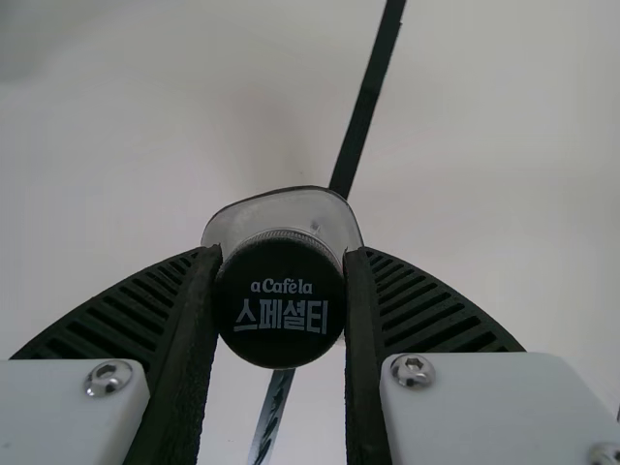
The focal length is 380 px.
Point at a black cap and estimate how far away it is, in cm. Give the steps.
Position in the image: (278, 307)
Endpoints: (279, 231), (279, 368)
Span in pixels = 368 − 231 = 137 px
Actual span ≈ 3.8 cm
Depth = focal length × actual span / span in pixels = 380 × 3.8 / 137 = 10.5 cm
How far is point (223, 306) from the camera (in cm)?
10.5
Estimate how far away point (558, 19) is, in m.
0.368
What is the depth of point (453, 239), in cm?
34.5
